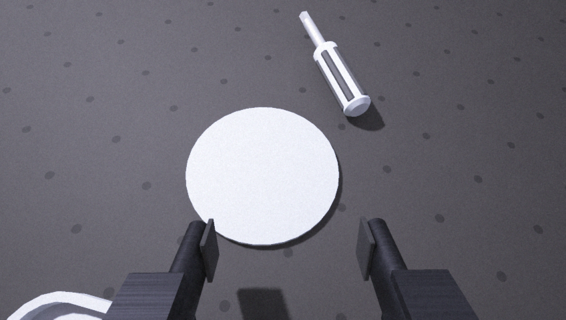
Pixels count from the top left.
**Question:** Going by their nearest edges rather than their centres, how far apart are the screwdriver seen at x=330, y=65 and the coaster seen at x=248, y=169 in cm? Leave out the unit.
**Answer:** 2.2

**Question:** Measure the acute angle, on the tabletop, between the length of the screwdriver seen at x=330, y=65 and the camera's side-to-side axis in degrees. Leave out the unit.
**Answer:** 70

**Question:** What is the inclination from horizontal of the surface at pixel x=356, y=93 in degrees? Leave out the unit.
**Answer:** 7

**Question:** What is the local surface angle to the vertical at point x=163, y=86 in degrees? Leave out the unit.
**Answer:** 90

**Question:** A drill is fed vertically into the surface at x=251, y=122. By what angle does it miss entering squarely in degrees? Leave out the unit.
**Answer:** 0

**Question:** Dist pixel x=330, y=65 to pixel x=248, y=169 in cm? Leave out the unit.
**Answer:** 9.9

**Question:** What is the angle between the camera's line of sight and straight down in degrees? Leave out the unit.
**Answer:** 28

